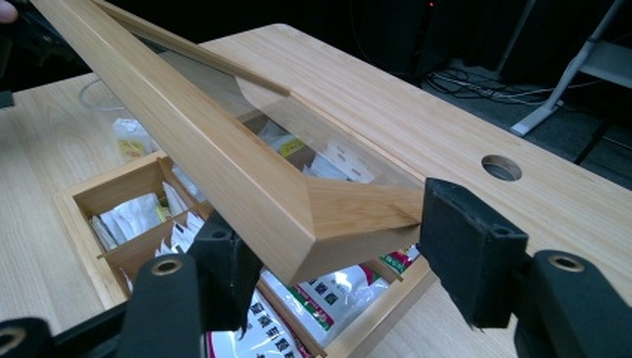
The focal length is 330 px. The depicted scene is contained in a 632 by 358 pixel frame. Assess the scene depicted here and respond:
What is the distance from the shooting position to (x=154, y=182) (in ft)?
0.932

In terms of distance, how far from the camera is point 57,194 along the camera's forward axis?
243 millimetres

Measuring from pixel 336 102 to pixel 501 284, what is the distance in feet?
1.476

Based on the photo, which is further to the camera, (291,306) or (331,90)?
(331,90)

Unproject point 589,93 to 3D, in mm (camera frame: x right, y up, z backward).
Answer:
(1627, 508, -1909)

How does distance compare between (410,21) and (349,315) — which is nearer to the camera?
(349,315)

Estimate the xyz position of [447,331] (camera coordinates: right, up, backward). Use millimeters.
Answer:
(108, -124, -262)

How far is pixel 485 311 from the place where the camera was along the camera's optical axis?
0.237ft

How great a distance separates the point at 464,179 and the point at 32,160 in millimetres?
511

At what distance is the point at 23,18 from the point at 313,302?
38.0cm

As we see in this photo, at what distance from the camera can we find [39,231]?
0.306 meters

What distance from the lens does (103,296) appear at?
0.626 feet

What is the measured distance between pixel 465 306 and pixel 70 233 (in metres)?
0.249

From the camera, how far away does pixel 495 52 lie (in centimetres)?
211.3

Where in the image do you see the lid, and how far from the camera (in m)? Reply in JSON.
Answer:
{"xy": [224, 157], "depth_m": 0.075}

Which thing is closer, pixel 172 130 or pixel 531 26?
pixel 172 130

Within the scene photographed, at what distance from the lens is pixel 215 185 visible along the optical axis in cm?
7.7

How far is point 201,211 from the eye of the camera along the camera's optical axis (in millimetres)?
240

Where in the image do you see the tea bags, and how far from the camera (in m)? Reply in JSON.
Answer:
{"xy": [328, 287], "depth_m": 0.210}
